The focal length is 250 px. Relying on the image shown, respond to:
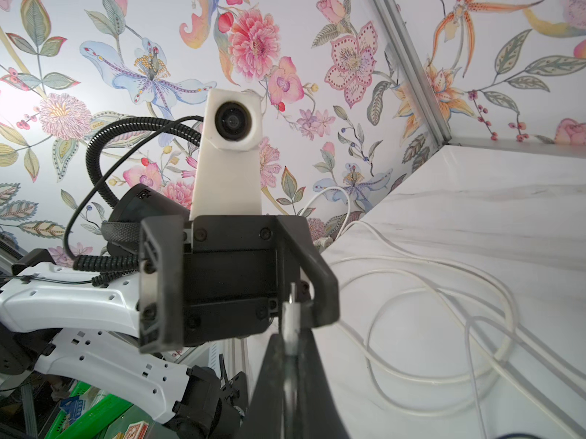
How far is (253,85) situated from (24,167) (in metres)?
0.543

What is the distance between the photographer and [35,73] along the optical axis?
0.469 meters

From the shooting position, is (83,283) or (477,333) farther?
(477,333)

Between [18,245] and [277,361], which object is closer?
[277,361]

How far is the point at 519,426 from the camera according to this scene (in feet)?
0.884

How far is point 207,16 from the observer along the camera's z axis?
50.8 centimetres

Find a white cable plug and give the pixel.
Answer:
(291, 315)

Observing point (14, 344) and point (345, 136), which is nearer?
point (14, 344)

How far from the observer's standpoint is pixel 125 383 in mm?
328

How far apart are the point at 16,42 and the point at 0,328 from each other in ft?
1.761

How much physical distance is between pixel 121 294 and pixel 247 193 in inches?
7.43

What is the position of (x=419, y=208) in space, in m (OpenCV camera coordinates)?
(0.282, -0.025, 0.565)

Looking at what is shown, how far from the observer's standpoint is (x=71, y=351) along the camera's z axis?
29.5 centimetres

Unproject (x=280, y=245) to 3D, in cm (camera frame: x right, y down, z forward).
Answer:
(-0.8, 1.3, 14.0)

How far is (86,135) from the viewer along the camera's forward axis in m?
0.525

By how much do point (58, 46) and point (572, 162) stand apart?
964mm

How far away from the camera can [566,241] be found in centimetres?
35.2

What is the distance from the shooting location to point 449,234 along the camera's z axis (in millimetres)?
473
